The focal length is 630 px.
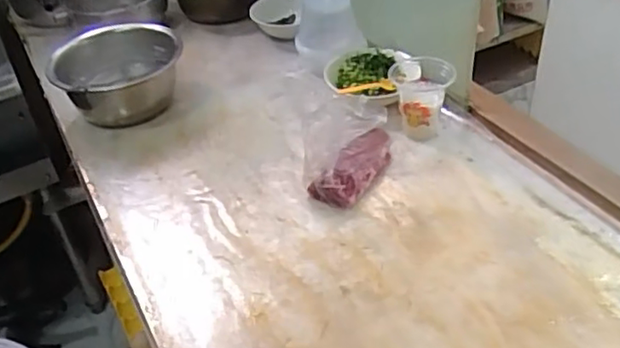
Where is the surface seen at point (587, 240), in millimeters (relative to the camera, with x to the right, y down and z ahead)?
(315, 75, 725)

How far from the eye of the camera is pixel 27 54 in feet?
4.112

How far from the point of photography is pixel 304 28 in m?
1.110

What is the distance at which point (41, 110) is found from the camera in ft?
4.027

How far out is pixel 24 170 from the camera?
1.196 metres

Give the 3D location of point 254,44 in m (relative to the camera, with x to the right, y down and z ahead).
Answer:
(-0.102, -0.238, 1.163)

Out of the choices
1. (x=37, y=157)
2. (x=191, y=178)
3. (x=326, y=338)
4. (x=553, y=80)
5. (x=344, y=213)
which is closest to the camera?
(x=326, y=338)

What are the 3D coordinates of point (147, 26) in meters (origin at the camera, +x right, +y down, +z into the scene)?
(-0.274, -0.248, 1.060)

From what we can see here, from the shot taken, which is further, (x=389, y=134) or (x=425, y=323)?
(x=389, y=134)

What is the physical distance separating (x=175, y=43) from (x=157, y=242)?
384 millimetres

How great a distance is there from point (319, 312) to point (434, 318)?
12.1cm

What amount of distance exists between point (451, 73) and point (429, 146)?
0.338 ft

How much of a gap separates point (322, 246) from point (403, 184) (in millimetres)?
153

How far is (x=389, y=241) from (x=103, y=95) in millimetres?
501

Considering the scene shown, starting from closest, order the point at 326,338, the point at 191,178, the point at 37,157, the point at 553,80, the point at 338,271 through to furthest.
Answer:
the point at 326,338 < the point at 338,271 < the point at 191,178 < the point at 37,157 < the point at 553,80

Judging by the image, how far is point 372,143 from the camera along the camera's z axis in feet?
2.820

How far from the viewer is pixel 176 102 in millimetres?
1033

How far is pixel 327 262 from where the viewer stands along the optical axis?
0.722 meters

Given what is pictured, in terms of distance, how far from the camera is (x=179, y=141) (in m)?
0.946

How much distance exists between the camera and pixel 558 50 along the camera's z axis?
144.8cm

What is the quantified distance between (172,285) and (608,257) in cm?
48.9

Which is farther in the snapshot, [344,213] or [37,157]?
[37,157]

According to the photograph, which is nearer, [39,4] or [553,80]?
[39,4]
